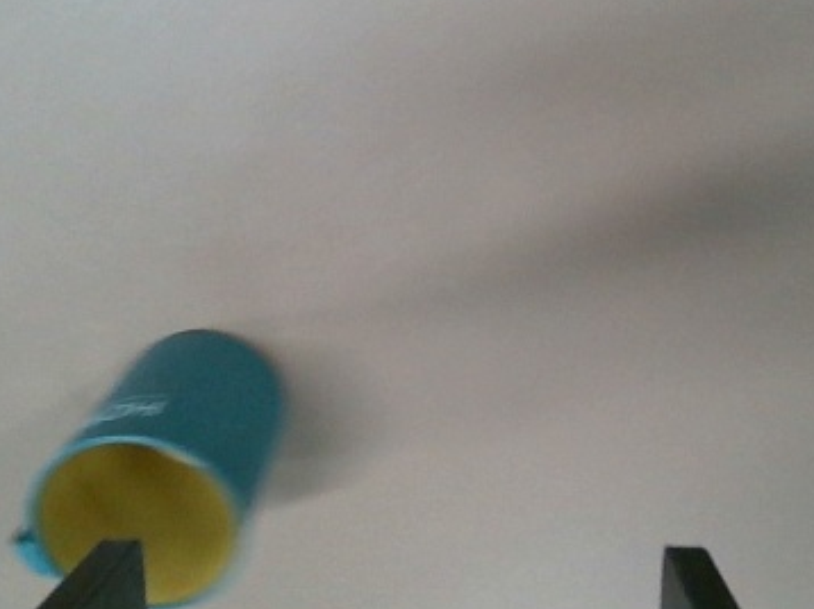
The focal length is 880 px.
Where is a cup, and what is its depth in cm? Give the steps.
Pixel: (194, 444)
Endpoints: (77, 432), (255, 497)
Size in pixels = √((255 - 77)² + (497 - 432)²) = 189 px
True size ≈ 6.8 cm
Depth = focal length × true size / size in pixels = 880 × 6.8 / 189 = 31.7 cm
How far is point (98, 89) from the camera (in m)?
0.37
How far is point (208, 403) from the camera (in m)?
0.34
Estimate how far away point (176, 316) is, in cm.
40.3
